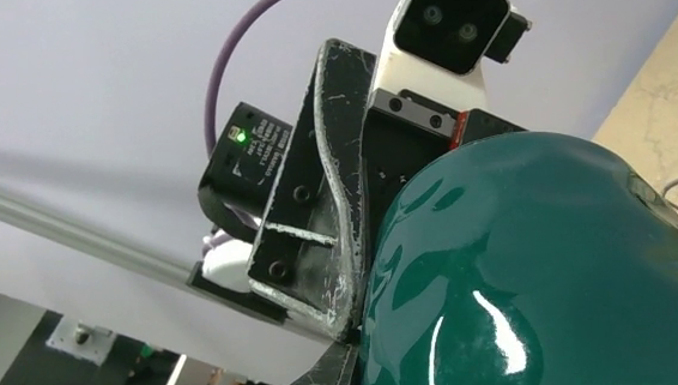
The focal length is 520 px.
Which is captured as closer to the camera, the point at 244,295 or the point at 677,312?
the point at 677,312

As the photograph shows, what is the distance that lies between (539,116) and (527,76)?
0.218 feet

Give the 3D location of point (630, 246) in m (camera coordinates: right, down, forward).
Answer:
(0.049, 0.009, 0.082)

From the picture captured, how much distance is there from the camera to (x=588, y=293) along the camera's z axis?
0.074m

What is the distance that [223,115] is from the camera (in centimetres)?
76.9

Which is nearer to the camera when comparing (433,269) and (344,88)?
(433,269)

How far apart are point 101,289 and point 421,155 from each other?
1031mm

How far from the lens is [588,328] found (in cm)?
6.9

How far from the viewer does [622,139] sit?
68.1 cm

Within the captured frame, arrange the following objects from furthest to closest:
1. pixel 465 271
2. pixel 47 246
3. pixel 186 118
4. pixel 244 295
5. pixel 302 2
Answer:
pixel 47 246
pixel 186 118
pixel 302 2
pixel 244 295
pixel 465 271

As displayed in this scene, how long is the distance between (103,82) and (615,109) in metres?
0.727

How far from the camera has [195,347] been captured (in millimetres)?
1146

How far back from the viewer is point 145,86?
2.485 ft

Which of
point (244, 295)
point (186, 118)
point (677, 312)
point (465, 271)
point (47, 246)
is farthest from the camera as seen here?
point (47, 246)

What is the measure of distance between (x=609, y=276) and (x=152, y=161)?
79.0 centimetres

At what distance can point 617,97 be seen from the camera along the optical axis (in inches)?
29.46

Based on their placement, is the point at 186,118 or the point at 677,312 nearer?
the point at 677,312

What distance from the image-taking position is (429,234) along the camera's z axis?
10.6 centimetres

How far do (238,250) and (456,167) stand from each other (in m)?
0.382

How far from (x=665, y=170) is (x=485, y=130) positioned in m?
0.479

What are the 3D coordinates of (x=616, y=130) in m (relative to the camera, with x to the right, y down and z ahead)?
(0.395, -0.090, 0.702)

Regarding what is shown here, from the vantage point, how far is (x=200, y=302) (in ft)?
3.587

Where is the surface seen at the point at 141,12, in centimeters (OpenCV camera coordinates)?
(-25.5, -23.5, 71.9)
